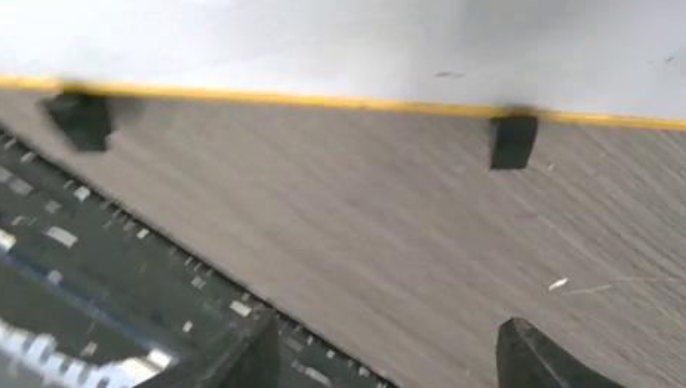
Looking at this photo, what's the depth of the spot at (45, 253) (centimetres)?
Somewhere near 31.9 centimetres.
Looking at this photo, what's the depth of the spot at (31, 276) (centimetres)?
Somewhere near 32.8 centimetres.
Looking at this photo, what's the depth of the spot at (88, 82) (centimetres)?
Somewhere near 23.7 centimetres.
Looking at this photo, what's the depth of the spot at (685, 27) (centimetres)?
Somewhere near 14.3 centimetres.
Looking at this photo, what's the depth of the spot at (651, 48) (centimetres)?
Somewhere near 15.4 centimetres.
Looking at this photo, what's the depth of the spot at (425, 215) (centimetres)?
Somewhere near 26.3 centimetres.
